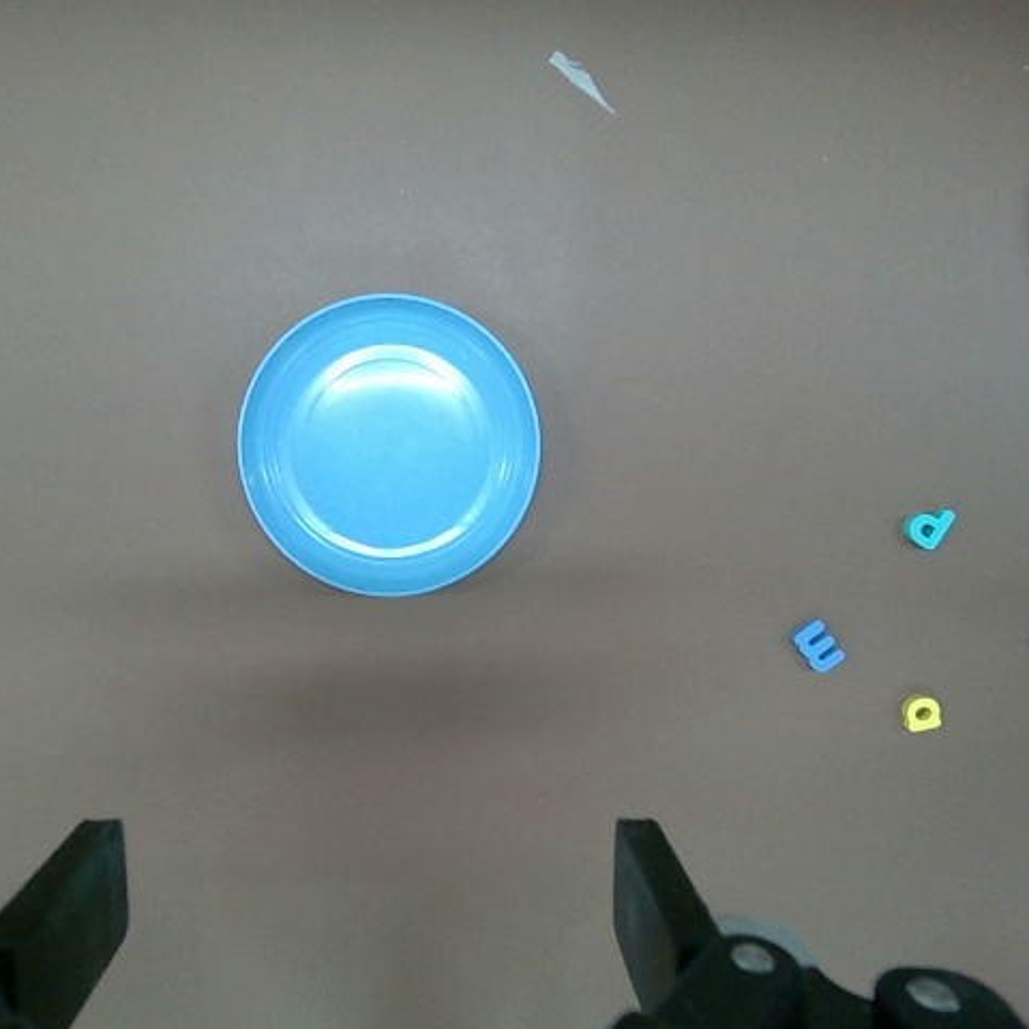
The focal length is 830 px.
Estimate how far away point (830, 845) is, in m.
0.617
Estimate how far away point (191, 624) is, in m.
0.580
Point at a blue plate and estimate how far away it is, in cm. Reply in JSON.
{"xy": [386, 434], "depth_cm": 55.9}
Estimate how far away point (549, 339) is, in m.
0.560
